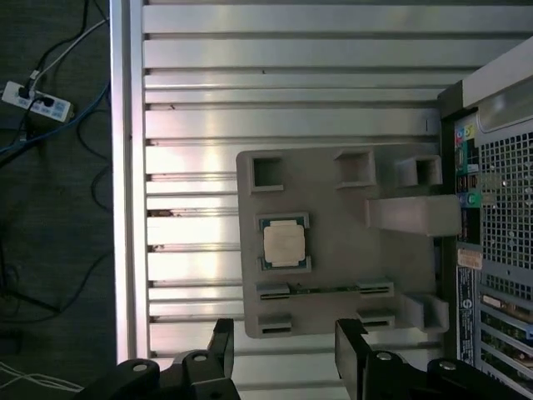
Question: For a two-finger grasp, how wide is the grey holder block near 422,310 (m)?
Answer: Roughly 0.047 metres.

